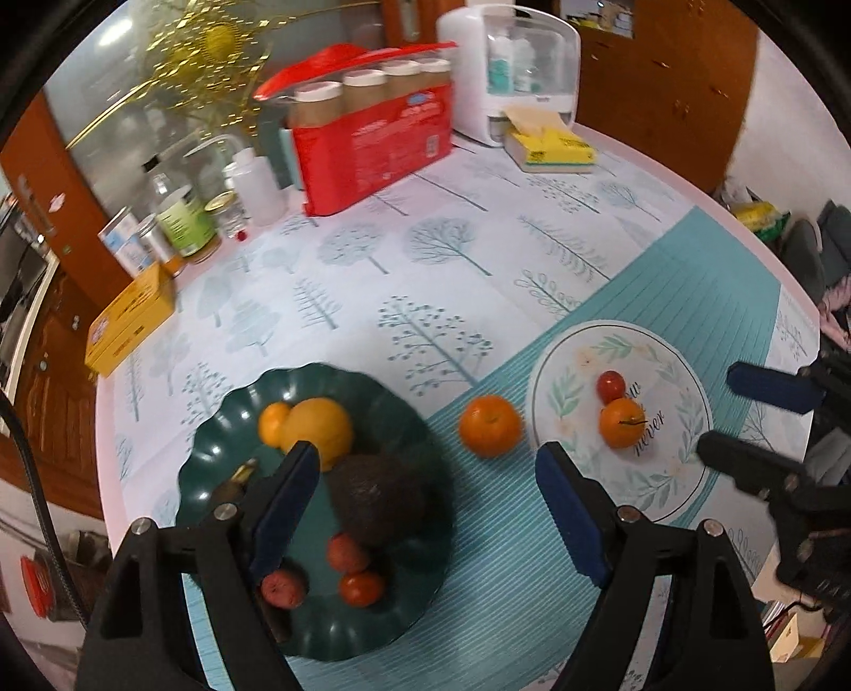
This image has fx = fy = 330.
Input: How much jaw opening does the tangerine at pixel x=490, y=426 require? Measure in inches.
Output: 1.8
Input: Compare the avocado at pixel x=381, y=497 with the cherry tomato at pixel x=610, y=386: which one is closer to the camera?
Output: avocado
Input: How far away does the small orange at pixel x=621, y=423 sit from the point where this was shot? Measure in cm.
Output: 20.9
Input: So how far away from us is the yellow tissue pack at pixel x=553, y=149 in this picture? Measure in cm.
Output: 40.8
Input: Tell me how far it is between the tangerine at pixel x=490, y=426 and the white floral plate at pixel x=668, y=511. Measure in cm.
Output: 18.0
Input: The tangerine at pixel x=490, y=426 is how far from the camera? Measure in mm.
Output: 219
